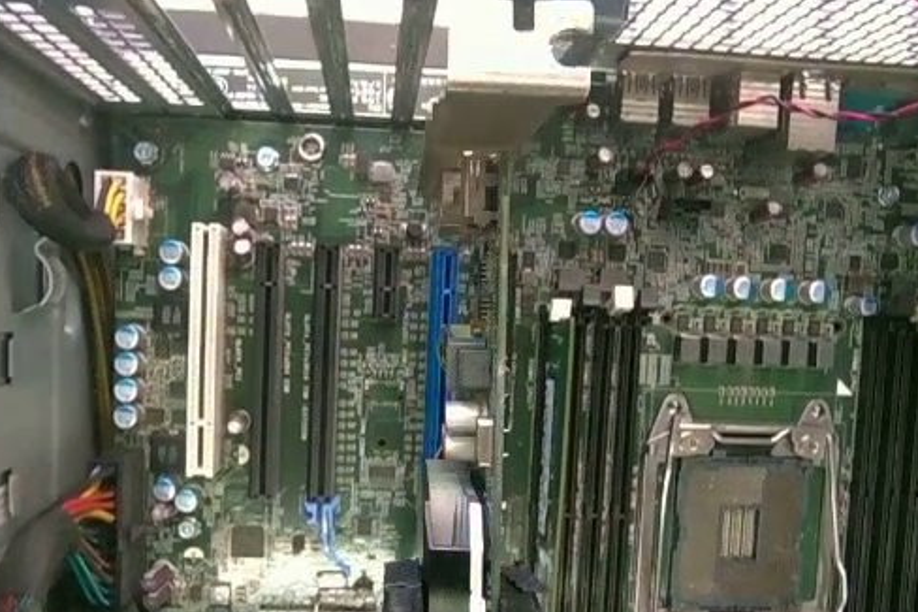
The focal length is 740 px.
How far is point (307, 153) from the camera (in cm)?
26.0
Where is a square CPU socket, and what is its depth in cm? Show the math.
Location: (740, 507)
Opposite edges: (742, 458), (742, 611)
Size in the image = 611 - 458 = 153 px
True size ~ 5.9 cm
Distance from the camera = focal length * true size / size in the image = 740 * 5.9 / 153 = 28.5 cm
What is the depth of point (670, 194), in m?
0.269
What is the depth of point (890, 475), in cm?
27.8
